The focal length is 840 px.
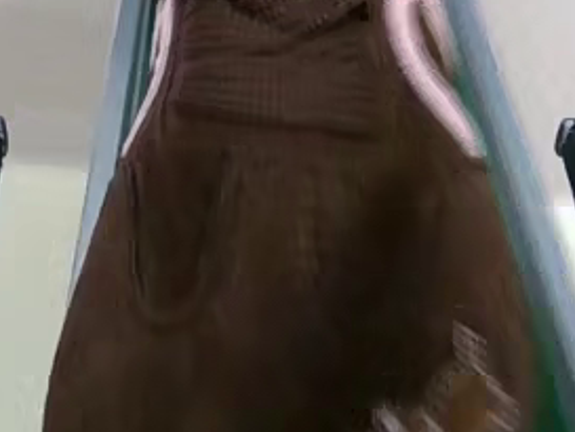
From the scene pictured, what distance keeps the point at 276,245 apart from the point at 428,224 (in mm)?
24

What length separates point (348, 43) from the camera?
140 millimetres

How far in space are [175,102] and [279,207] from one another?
2.8 cm

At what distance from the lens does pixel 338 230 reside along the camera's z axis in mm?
122

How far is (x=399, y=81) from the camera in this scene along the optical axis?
140mm

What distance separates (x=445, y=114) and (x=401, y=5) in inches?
0.85

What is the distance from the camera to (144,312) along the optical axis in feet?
0.396

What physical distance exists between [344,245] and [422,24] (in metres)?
0.050

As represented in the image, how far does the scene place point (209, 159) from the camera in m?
0.131

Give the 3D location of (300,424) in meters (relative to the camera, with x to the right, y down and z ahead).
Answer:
(0.001, 0.026, 0.110)

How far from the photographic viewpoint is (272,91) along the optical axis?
13.5 centimetres

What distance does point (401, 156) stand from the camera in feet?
0.433

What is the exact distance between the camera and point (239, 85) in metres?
0.136

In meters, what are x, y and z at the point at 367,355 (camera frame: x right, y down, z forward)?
(0.010, 0.018, 0.115)

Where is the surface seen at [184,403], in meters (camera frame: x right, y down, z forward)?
(-0.014, 0.024, 0.112)

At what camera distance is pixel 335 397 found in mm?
112

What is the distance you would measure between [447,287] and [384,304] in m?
0.010
